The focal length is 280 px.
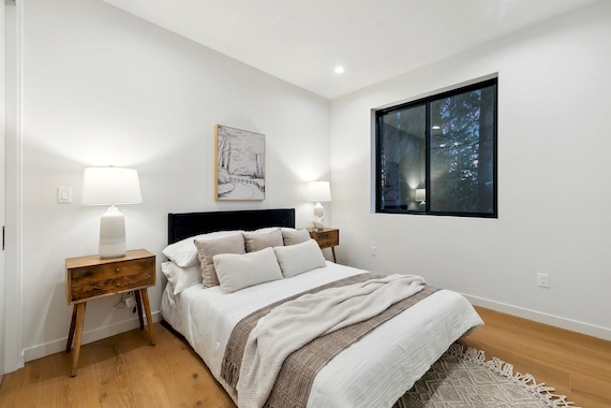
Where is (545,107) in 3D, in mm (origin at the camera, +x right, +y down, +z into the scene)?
(2172, -869, 2410)

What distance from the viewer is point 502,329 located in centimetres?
240

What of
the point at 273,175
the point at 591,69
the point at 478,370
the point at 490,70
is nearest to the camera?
the point at 478,370

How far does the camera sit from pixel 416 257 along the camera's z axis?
3.36 metres

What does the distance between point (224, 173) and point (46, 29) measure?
1.68 m

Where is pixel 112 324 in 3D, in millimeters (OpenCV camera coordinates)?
(-1601, 999, 2411)

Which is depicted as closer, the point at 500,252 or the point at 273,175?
the point at 500,252

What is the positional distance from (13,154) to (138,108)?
888 millimetres

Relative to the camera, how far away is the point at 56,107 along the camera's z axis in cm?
212

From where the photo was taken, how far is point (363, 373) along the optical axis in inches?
47.8

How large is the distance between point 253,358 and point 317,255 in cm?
135

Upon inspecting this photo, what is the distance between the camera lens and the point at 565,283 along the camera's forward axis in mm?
2359

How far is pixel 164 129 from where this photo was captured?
2.63 m

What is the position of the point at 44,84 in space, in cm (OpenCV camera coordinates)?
(-187, -86, 207)

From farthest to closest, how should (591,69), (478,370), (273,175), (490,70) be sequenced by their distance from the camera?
(273,175) → (490,70) → (591,69) → (478,370)

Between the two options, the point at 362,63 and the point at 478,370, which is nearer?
the point at 478,370

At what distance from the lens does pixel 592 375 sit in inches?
69.6

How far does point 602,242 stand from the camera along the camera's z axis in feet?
7.13

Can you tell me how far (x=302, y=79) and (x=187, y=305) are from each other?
294 cm

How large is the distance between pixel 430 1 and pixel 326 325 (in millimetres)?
2536

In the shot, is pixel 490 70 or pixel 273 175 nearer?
pixel 490 70

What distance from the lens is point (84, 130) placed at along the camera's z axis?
88.0 inches

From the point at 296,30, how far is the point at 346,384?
279cm
